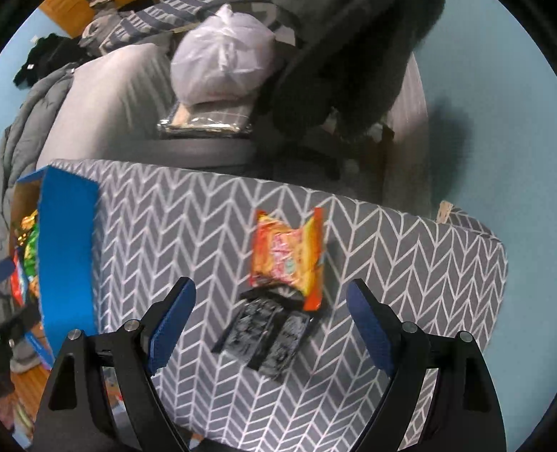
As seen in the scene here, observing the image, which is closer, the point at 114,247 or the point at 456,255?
the point at 456,255

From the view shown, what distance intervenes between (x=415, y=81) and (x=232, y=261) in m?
0.840

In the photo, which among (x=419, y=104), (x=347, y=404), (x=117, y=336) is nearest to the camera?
(x=117, y=336)

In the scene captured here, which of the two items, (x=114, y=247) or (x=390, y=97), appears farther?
(x=390, y=97)

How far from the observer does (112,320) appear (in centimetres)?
24.6

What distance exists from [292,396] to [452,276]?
24.7cm

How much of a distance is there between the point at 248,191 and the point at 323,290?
0.134 meters

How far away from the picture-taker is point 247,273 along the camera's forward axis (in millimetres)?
233

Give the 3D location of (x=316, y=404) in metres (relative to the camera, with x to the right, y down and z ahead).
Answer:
(0.051, 0.227, 0.209)

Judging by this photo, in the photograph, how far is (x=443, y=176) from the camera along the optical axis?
42.1 centimetres

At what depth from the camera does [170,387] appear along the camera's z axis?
22.9 cm

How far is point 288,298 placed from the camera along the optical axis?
21.1 cm

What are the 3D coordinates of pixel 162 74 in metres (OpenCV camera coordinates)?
(-0.592, -0.782, 0.823)

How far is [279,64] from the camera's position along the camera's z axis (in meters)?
0.484

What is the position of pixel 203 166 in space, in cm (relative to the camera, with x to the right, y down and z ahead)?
(-11.9, -9.4, 32.6)

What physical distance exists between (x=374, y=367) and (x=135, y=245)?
0.345 meters

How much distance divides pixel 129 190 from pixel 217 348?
0.808ft

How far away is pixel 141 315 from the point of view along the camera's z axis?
0.794ft

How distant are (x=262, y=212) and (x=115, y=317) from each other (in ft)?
0.906

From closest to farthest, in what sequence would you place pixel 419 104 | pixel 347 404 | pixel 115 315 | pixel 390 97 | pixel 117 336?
1. pixel 117 336
2. pixel 347 404
3. pixel 115 315
4. pixel 390 97
5. pixel 419 104

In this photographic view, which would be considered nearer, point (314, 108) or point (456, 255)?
point (456, 255)

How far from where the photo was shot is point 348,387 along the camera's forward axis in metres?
0.208

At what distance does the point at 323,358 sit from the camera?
0.216 metres
